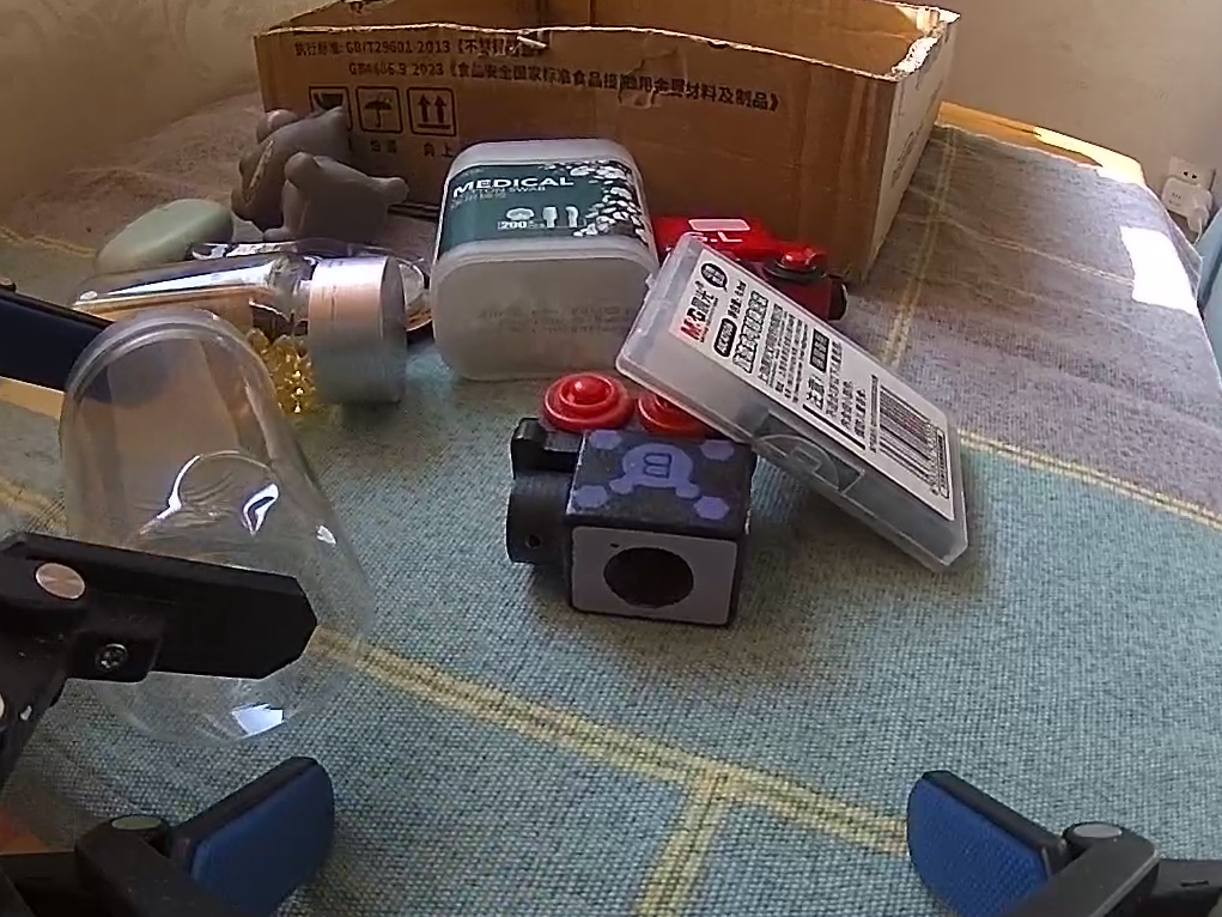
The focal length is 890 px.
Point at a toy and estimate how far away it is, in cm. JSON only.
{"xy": [637, 515], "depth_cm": 16.9}
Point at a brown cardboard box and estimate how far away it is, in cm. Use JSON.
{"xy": [783, 104], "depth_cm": 25.2}
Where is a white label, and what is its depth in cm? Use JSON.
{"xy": [736, 320], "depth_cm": 19.7}
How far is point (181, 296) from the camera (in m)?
0.211
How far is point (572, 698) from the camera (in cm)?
17.2
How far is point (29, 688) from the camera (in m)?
0.085
